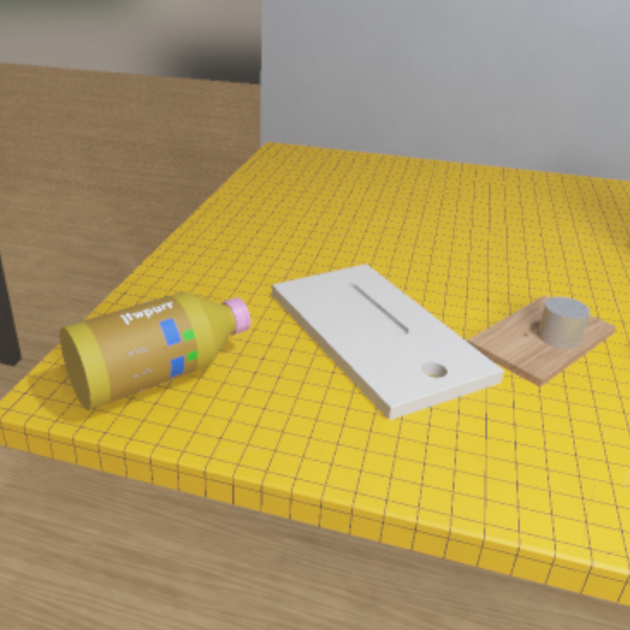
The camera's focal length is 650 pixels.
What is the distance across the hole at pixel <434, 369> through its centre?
Roughly 2 cm
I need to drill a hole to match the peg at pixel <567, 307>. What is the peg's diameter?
Roughly 4 cm
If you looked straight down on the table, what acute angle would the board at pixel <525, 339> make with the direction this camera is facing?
Roughly 45°
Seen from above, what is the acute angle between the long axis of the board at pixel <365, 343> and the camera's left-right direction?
Roughly 61°
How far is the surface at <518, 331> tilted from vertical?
Roughly 90°
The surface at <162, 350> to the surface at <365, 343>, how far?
Roughly 18 cm
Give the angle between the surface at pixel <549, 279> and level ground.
Roughly 0°
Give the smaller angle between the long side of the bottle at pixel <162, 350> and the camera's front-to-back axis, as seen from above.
Roughly 51°
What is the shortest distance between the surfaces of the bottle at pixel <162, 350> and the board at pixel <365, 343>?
Roughly 6 cm
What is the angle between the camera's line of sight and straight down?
Roughly 58°
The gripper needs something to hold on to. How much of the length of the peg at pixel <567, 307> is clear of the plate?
Roughly 3 cm
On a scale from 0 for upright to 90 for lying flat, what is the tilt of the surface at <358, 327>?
Roughly 90°
